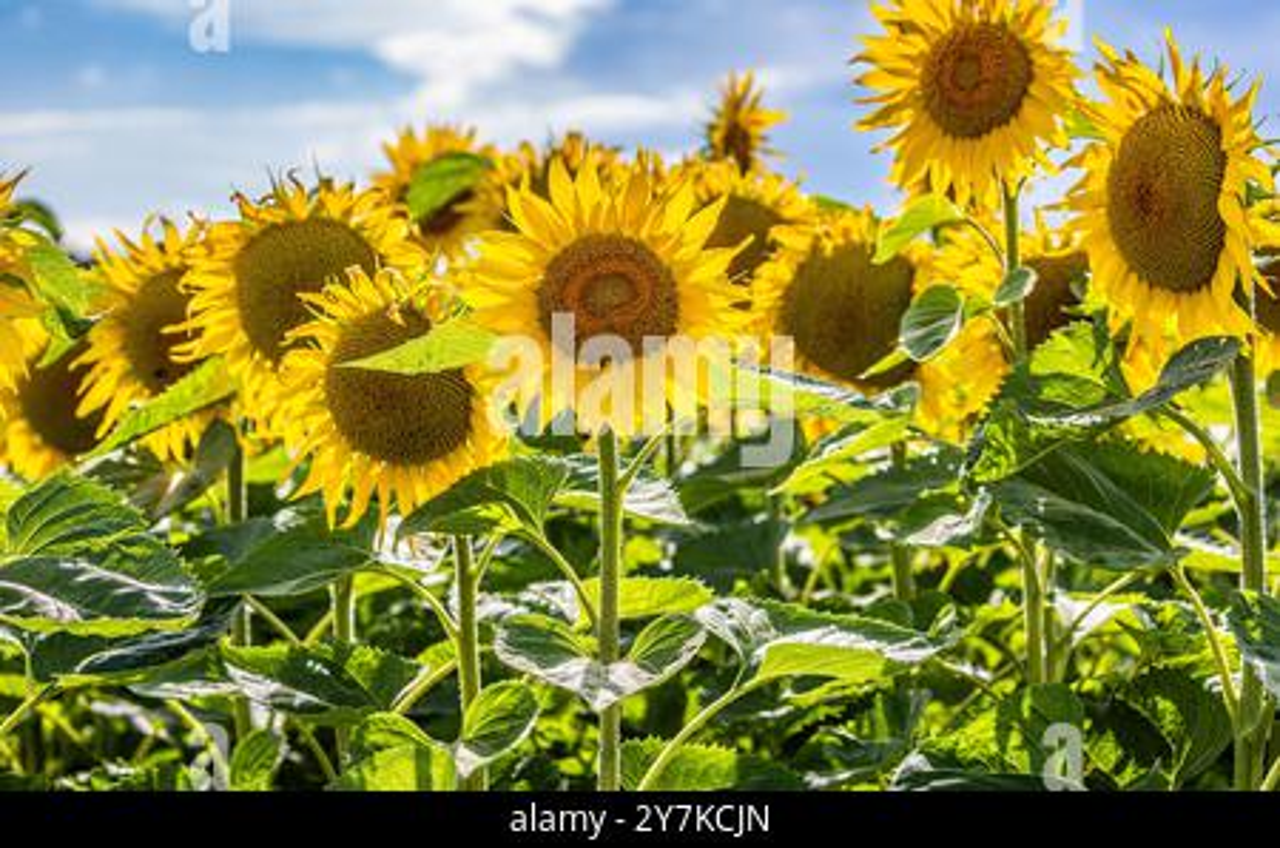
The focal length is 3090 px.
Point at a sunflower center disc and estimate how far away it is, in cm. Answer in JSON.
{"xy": [1170, 197], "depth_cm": 220.0}
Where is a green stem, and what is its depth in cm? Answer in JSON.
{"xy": [1250, 564], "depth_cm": 212.3}
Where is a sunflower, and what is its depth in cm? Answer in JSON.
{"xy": [1170, 200], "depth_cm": 220.2}
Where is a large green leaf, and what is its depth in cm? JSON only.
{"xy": [817, 641], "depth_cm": 199.1}
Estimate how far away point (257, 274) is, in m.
2.35
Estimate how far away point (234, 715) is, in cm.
259.5
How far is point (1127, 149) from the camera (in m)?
2.23
